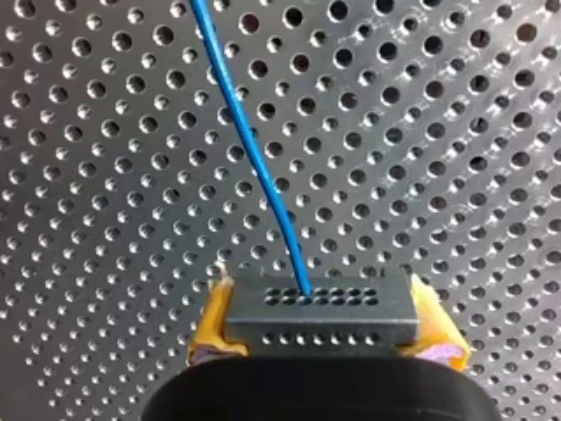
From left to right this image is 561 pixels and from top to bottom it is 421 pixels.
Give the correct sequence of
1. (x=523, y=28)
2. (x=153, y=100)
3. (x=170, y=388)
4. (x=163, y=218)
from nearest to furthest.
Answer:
(x=170, y=388)
(x=523, y=28)
(x=153, y=100)
(x=163, y=218)

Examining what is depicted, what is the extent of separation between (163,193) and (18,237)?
9.5cm

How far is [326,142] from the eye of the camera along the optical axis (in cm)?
26.3

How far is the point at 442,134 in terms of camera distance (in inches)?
10.05

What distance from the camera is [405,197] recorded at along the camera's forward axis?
272 mm

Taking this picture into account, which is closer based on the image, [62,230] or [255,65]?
[255,65]

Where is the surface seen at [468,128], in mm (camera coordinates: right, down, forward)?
(91, -39, 252)

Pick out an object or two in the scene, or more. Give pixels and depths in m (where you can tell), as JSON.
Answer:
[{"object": "blue cable", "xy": [248, 141]}, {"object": "connector", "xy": [321, 307], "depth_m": 0.114}]

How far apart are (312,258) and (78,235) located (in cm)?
13.5

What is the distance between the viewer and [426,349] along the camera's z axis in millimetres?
110

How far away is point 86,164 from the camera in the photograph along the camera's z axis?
0.946 ft

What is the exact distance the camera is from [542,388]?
0.33 metres

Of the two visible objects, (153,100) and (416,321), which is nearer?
(416,321)

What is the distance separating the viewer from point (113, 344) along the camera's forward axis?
13.70 inches

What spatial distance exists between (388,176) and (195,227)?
0.360 feet

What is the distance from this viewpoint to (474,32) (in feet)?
0.76

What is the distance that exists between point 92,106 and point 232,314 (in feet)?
0.62

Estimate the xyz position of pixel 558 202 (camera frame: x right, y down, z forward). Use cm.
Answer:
(14.2, -0.4, 26.3)
